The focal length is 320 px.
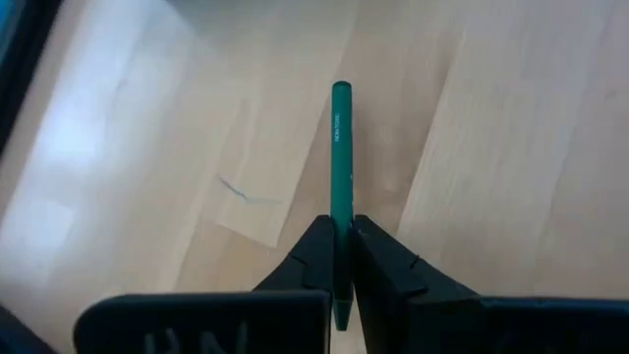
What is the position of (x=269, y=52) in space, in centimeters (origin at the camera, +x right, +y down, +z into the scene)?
(-2.4, -6.5, 16.1)

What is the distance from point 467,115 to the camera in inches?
4.77

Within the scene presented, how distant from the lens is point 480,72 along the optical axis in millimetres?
122

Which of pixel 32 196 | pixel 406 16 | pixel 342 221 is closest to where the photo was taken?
pixel 342 221

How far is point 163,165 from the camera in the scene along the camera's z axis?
17.5 cm

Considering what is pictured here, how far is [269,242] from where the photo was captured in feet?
0.468

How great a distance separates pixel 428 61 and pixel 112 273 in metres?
0.193

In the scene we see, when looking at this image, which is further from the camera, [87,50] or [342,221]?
[87,50]

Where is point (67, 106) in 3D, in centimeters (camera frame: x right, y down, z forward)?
(-17.3, -5.1, 21.7)

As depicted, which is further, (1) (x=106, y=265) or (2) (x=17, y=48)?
(2) (x=17, y=48)

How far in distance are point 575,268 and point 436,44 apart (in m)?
0.095

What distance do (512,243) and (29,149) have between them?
0.298 metres

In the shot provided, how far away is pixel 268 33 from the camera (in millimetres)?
163

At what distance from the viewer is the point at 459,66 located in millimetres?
125

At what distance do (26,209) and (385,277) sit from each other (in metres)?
0.257

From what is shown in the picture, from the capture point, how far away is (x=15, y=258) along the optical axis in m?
0.208

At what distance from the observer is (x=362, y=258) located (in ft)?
0.269

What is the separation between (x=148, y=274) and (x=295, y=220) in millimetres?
88

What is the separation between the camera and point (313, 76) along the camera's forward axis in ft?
0.490

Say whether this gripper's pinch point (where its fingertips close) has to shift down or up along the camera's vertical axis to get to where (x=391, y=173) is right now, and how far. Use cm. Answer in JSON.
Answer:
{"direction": "up", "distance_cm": 2.2}

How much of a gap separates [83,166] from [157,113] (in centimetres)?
6.6

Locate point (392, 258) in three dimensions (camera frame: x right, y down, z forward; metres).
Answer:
(0.018, 0.018, 0.075)

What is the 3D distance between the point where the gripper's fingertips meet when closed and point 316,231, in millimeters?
20

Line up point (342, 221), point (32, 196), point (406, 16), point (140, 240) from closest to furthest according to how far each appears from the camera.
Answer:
point (342, 221), point (406, 16), point (140, 240), point (32, 196)

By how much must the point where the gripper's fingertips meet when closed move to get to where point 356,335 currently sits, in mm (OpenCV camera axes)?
(5, 41, 12)

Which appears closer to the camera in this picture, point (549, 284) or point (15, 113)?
point (549, 284)

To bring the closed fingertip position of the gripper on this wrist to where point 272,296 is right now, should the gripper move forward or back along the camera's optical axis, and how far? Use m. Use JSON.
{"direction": "back", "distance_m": 0.073}
